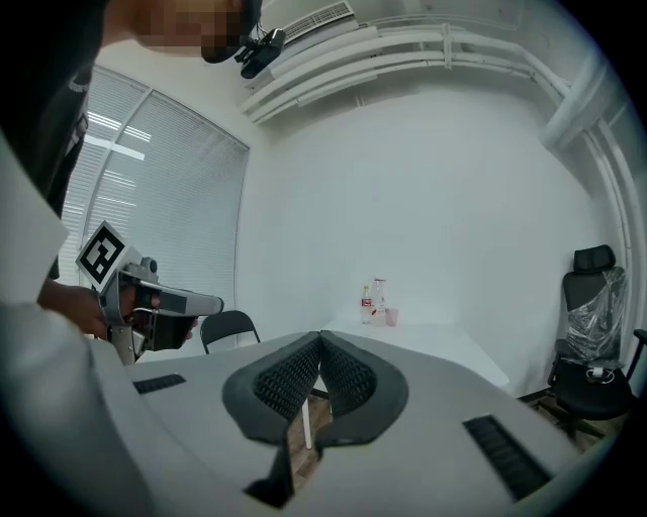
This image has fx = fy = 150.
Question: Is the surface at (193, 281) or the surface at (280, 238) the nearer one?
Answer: The surface at (193, 281).

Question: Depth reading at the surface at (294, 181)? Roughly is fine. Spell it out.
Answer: Fifty-two inches.

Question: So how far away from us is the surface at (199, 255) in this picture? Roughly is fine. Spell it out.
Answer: Thirty-eight inches.

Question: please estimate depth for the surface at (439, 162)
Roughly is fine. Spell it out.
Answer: Thirty-one inches.

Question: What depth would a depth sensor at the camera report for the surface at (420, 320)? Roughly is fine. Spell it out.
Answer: Thirty-two inches.

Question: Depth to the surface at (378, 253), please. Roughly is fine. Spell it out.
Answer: Thirty-seven inches.

